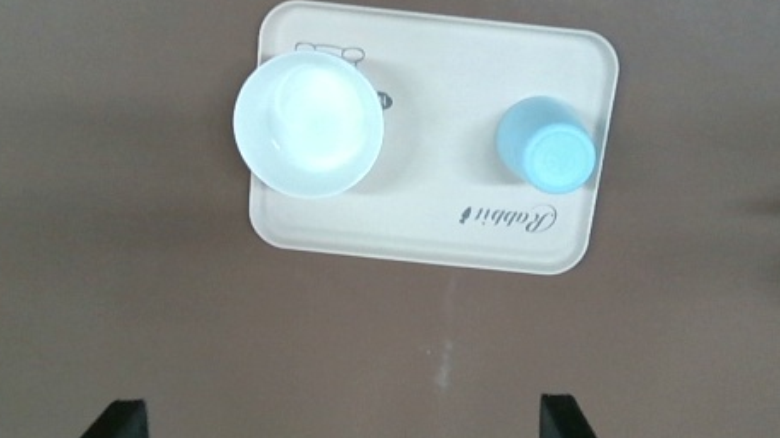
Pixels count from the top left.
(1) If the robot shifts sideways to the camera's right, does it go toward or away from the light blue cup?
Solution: Toward.
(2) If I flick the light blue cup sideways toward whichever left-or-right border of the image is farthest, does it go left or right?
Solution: Left.
